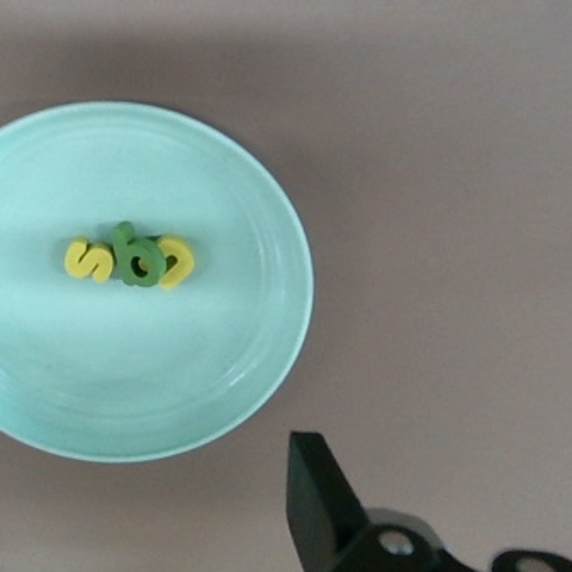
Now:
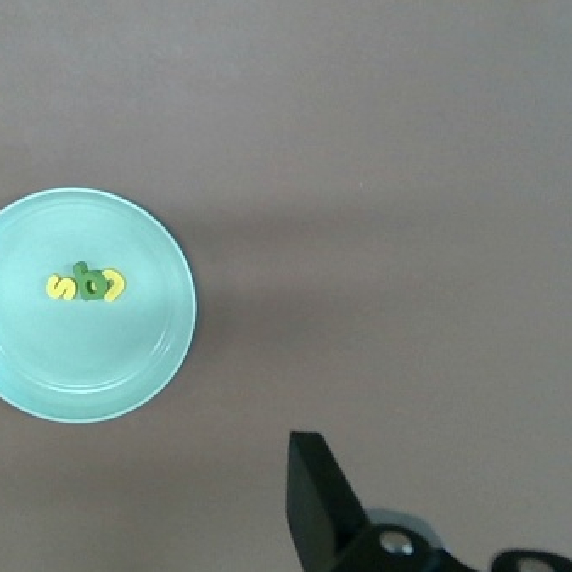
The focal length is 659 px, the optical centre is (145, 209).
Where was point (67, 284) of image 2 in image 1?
[99, 256]
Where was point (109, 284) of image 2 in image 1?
[169, 262]
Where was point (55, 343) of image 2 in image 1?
[75, 345]
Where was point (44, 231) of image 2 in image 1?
[66, 170]
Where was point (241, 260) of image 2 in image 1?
[387, 233]
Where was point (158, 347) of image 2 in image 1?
[240, 361]
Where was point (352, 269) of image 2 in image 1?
[561, 256]
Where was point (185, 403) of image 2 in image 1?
[269, 435]
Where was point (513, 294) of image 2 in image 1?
out of view
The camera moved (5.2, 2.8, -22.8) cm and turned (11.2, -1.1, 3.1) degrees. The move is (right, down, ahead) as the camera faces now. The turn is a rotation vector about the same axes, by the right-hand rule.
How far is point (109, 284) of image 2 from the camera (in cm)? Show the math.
Match in image 1: (169, 262)
Lens distortion: small
Corrected for the turn = (169, 262) rotated by (-11.2, 1.1, -3.1) degrees = (189, 394)
Disparity in y = 394 − 284 = 110 px
Pixels from centre = 394 − 209 = 185 px
Depth = (focal length × move down − pixels from centre × move ahead) ÷ disparity = (659 × 2.8 − 185 × (-22.8)) ÷ 110 = (1845.2 − (-4218)) ÷ 110 = 6063.2 ÷ 110 = 55.1 cm
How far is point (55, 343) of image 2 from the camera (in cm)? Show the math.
Match in image 1: (75, 345)
Lens distortion: small
Corrected for the turn = (75, 345) rotated by (-11.2, 1.1, -3.1) degrees = (95, 490)
Disparity in y = 490 − 343 = 147 px
Pixels from centre = 490 − 209 = 281 px
Depth = (focal length × move down − pixels from centre × move ahead) ÷ disparity = (659 × 2.8 − 281 × (-22.8)) ÷ 147 = (1845.2 − (-6406.8)) ÷ 147 = 8252 ÷ 147 = 56.1 cm
